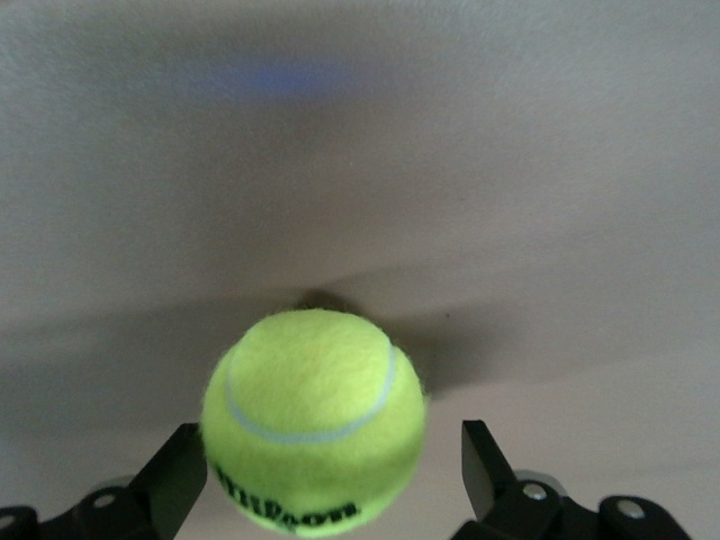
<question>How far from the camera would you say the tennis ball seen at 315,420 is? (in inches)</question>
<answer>4.4 inches.</answer>
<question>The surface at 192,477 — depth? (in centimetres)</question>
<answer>13.8 centimetres.</answer>
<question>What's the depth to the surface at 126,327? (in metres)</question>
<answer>0.158 metres.</answer>
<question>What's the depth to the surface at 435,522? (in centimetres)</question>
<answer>23.1 centimetres.</answer>
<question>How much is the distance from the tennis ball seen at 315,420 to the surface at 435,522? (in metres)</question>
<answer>0.162 metres.</answer>
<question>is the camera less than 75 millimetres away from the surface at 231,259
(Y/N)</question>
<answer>N.</answer>
